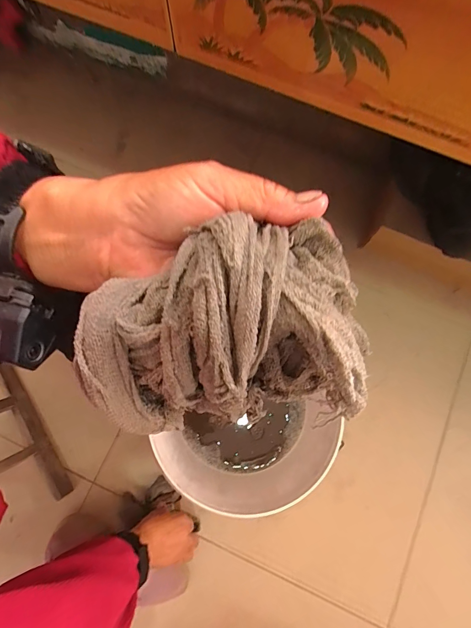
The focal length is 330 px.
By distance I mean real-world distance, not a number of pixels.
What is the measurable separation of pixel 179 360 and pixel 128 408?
54 millimetres

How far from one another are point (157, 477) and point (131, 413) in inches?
21.17

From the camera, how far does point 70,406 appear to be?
67.4 centimetres

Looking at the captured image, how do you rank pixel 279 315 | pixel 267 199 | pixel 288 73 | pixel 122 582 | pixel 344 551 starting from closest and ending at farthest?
pixel 279 315 < pixel 267 199 < pixel 288 73 < pixel 122 582 < pixel 344 551

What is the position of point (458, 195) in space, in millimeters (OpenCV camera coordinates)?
(371, -197, 553)

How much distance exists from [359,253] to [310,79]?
0.516m

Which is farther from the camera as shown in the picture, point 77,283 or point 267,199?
point 77,283

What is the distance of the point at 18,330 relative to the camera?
173 millimetres

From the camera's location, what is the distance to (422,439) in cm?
64.4

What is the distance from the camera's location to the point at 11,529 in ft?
1.991

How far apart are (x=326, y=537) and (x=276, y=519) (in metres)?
0.097

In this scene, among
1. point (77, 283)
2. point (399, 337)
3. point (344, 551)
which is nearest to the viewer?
point (77, 283)

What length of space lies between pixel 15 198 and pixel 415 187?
683mm

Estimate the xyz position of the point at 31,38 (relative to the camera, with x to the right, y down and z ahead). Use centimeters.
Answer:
(-48.5, -65.5, 79.1)

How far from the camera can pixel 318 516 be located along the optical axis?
637mm

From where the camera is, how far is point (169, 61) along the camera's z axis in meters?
0.795

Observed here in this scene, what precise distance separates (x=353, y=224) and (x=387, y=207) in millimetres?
84

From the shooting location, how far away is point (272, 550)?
2.047ft

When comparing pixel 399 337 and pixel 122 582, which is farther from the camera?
pixel 399 337

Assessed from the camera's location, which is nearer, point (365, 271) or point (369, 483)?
point (369, 483)

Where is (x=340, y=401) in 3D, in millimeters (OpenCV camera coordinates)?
(45, 38, 144)

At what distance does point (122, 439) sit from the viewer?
0.667 m

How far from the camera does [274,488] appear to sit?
0.475m
